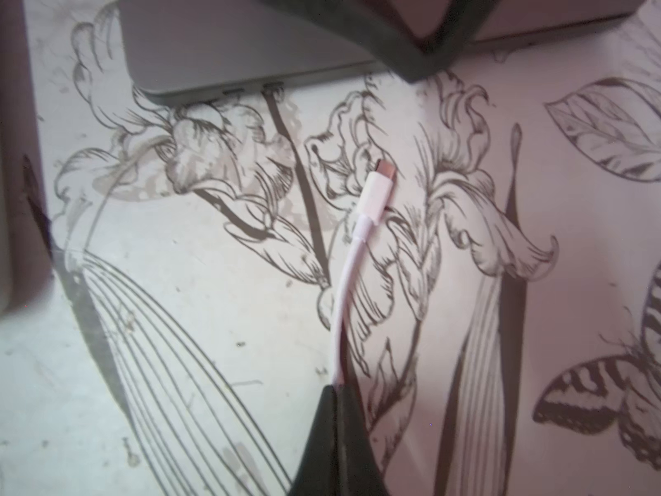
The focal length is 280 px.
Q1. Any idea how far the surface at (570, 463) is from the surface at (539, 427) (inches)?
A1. 0.7 inches

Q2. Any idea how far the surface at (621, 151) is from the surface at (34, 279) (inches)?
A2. 9.5 inches

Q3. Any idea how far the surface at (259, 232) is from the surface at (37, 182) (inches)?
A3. 3.3 inches

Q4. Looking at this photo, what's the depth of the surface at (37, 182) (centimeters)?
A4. 10.5 centimeters

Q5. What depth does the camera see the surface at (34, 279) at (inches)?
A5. 4.0 inches

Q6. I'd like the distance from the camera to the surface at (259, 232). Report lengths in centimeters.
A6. 10.8 centimeters

